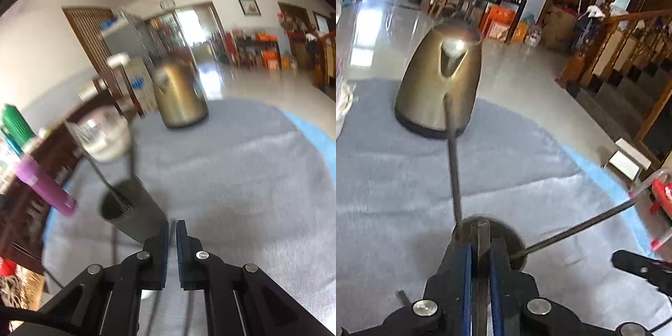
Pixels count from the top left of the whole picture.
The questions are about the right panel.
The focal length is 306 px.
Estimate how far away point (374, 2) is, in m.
3.68
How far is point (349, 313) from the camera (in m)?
0.29
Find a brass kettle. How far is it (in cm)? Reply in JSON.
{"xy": [440, 82], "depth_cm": 52.1}
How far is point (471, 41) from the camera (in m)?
0.51
